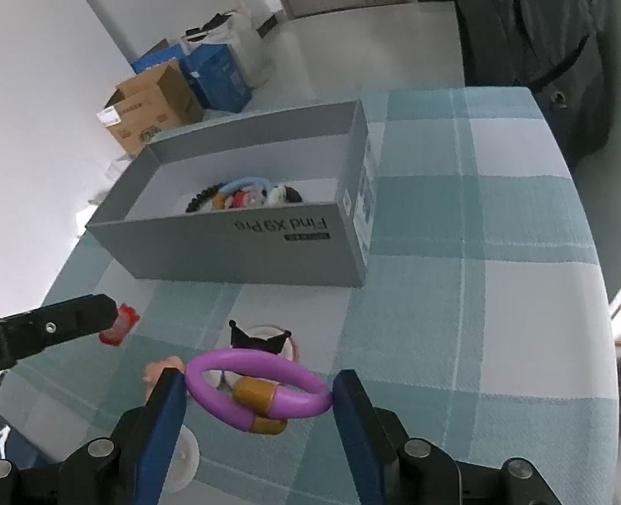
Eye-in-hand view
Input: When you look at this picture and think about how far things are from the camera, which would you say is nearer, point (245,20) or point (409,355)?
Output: point (409,355)
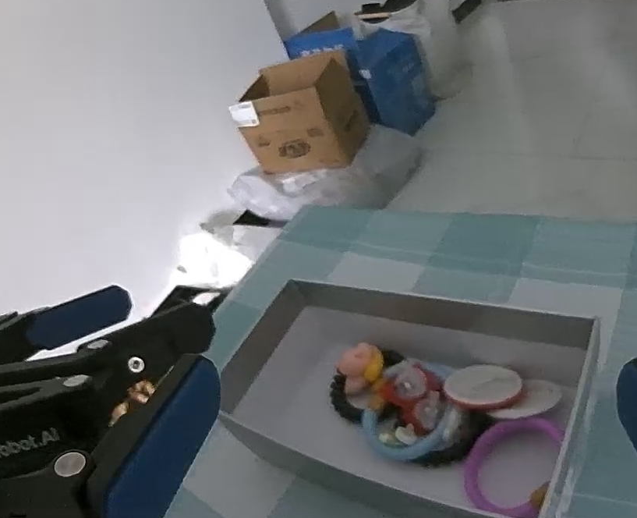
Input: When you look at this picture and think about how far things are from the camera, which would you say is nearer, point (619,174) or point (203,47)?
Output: point (619,174)
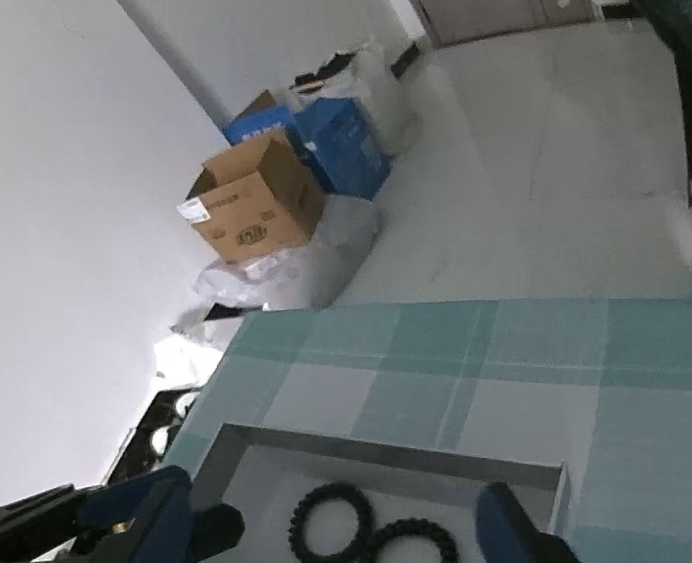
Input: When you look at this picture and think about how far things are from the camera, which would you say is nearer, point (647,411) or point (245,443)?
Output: point (647,411)
